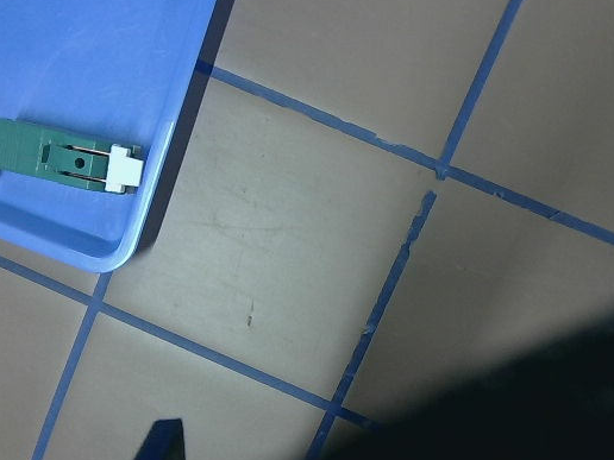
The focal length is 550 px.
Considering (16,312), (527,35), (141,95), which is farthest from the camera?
(16,312)

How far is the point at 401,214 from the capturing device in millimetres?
481

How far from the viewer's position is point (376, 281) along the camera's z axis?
0.489 m

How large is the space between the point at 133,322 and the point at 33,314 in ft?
0.317

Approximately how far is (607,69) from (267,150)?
29.1 centimetres

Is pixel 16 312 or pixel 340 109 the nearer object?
pixel 340 109

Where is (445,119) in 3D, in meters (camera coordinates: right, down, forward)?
(0.118, -0.094, 0.470)

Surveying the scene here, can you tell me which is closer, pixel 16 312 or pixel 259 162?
pixel 259 162

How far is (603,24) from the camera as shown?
452 mm

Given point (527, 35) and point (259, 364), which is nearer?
point (527, 35)

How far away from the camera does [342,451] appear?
1.668 feet

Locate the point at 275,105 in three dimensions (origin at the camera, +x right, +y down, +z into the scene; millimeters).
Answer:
(-27, -108, 479)

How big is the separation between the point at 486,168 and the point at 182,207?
0.877 feet

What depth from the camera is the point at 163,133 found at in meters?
0.460

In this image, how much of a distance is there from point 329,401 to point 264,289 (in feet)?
0.389

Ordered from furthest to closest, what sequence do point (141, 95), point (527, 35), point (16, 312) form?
point (16, 312) → point (141, 95) → point (527, 35)

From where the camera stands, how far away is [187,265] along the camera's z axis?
0.501 meters

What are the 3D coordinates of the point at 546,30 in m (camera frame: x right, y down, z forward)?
(0.198, -0.165, 0.456)

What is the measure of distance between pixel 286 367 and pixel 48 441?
245 millimetres

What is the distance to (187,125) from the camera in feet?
1.598

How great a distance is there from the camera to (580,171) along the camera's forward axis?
0.465m

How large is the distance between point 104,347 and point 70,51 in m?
0.270

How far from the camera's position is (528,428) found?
49.3 centimetres
